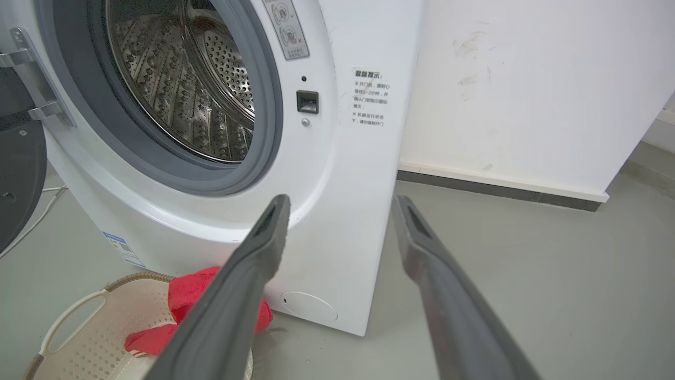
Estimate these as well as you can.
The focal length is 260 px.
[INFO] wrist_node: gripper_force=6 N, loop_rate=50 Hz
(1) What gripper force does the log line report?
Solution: The log line reports a gripper force of 6 N.
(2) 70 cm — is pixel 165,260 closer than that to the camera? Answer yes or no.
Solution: yes
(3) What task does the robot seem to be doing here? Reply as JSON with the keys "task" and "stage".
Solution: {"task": "handling laundry at a washing machine", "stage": "door open, gripper empty, red cloth in the basket"}
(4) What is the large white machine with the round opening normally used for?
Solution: Washing clothes
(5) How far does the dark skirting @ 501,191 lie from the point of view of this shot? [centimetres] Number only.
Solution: 87.8
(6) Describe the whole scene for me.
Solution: A white front-loading washing machine stands on a grey floor with its round door open and its metal drum showing empty. Below it is a pale plastic basket with red cloth in it, and a white panel or wall is to the right. Two dark gripper fingers reach in from the bottom of the picture.
